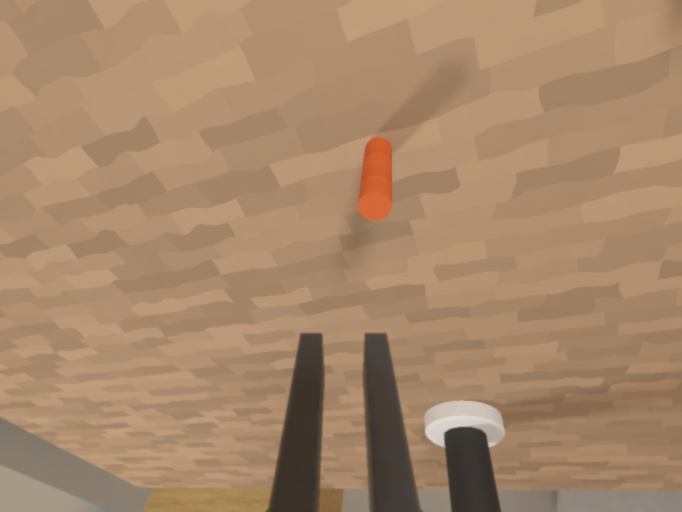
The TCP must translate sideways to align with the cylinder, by 17 millimetres right.
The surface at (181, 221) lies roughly 222 millimetres from the fingertips.
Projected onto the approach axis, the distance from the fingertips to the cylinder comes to 102 millimetres.
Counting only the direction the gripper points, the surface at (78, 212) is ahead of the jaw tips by 182 millimetres.
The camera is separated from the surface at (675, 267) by 260 millimetres.
